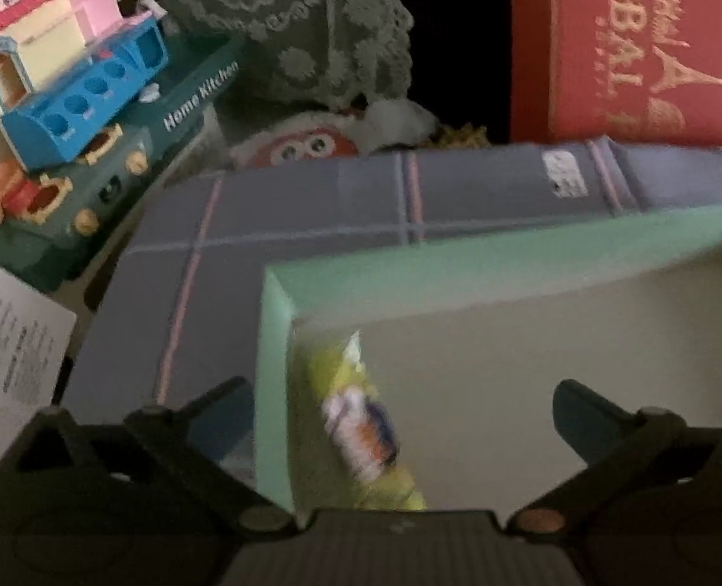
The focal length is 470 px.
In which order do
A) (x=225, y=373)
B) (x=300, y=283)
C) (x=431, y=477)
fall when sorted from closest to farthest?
(x=431, y=477), (x=300, y=283), (x=225, y=373)

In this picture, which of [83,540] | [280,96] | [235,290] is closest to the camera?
[83,540]

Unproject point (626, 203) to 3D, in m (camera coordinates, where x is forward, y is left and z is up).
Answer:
(0.307, -0.198, 0.066)

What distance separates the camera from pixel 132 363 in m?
0.28

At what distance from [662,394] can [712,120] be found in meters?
0.35

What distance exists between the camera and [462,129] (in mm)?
659

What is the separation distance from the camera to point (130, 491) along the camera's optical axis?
0.06 m

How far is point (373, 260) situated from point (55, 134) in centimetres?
50.9

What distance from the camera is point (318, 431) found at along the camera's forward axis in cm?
23.2

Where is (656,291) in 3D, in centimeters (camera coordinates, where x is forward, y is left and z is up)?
(25.1, -18.3, -0.1)

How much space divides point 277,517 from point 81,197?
54.8cm

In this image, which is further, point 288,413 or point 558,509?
point 288,413

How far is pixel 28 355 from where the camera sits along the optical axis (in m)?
0.35

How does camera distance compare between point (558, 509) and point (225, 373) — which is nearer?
point (558, 509)

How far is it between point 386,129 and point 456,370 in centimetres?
53.4

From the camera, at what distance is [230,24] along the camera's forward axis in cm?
72.9

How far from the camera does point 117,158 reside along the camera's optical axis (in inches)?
20.50

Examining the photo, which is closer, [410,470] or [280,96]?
[410,470]

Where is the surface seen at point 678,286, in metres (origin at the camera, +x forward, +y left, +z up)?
(0.251, -0.202, 0.002)

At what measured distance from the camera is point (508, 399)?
9.05 inches

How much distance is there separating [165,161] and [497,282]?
551 mm

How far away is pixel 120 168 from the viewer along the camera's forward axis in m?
0.53

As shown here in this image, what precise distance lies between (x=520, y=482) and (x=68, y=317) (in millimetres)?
428
